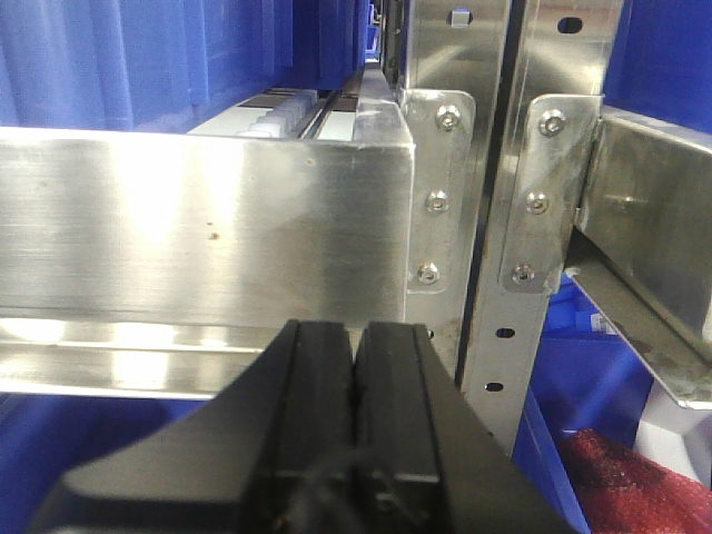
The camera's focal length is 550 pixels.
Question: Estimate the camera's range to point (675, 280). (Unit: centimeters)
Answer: 25.0

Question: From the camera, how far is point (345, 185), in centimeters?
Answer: 19.2

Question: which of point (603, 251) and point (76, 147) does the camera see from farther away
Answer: point (603, 251)

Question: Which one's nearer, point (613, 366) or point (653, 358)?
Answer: point (653, 358)

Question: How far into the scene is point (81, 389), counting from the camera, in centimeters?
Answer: 22.2

